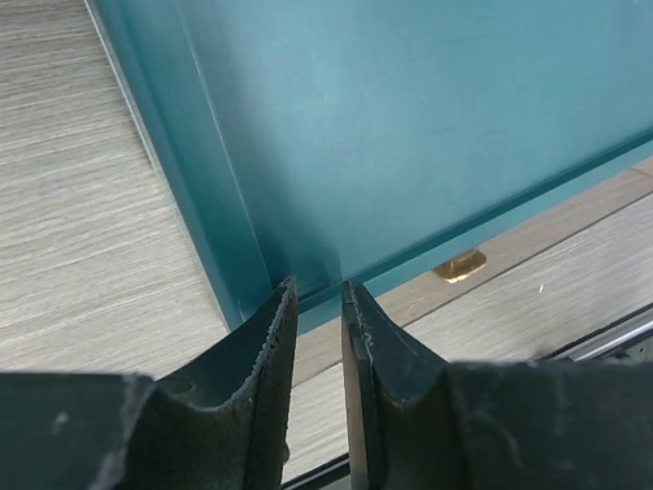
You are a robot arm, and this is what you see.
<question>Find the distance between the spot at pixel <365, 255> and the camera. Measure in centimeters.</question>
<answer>13.9 cm</answer>
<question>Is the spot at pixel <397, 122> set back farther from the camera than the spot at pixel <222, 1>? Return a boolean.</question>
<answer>true</answer>
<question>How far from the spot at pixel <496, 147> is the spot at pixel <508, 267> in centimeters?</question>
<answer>32.3 cm</answer>
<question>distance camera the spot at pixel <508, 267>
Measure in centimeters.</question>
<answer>45.0 cm</answer>
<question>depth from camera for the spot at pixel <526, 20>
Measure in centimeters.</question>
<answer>14.2 cm</answer>
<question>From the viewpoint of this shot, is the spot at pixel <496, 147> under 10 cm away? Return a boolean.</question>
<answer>false</answer>
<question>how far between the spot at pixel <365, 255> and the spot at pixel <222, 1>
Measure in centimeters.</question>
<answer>7.2 cm</answer>
